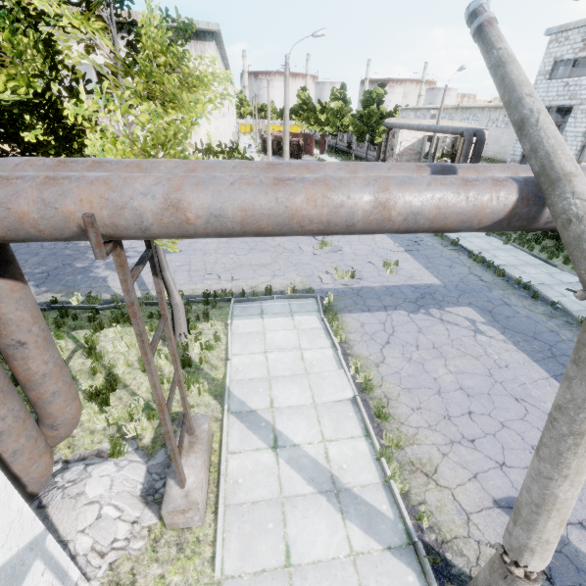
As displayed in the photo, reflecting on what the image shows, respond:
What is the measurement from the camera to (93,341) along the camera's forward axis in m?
9.04

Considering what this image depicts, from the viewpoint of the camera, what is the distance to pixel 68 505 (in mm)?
4888

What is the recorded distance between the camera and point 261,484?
5707 millimetres

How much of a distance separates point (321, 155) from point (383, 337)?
49.9 m

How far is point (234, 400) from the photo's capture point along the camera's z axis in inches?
292

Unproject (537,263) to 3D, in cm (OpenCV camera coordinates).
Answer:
(1195, -145, 1509)

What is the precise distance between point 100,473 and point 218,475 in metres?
1.98

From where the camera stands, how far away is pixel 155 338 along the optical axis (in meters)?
4.11

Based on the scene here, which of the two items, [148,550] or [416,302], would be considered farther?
[416,302]

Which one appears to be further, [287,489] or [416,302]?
[416,302]

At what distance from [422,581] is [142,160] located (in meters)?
6.84

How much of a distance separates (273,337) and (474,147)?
24499 mm

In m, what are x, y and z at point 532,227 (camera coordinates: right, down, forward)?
(2.62, -0.71, 3.39)

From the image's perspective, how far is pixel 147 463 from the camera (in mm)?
5998

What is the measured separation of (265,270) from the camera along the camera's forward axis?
536 inches

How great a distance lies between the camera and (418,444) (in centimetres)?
646

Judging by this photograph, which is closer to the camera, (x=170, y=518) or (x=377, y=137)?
(x=170, y=518)

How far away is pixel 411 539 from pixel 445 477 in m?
1.44

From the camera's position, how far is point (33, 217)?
2.59 meters

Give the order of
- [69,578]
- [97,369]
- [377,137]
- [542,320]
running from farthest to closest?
[377,137], [542,320], [97,369], [69,578]

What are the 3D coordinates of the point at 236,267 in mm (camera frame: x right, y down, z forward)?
(-2469, -1133, 13906)

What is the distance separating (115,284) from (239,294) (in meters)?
4.89

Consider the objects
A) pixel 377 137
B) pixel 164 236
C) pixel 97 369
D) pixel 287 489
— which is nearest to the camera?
pixel 164 236
